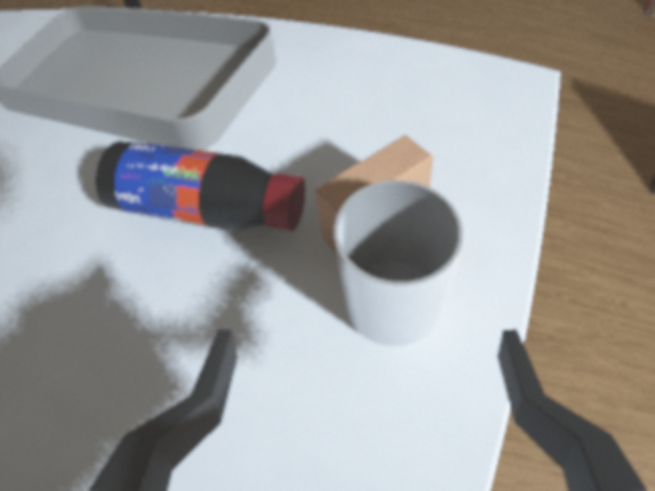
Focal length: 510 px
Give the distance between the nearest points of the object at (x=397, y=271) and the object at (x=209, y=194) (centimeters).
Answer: 3.9
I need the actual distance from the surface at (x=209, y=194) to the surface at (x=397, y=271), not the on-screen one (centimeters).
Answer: 10.6
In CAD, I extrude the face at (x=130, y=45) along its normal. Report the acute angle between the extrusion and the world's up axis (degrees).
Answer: 1
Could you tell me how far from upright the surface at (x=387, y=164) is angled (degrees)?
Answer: 90
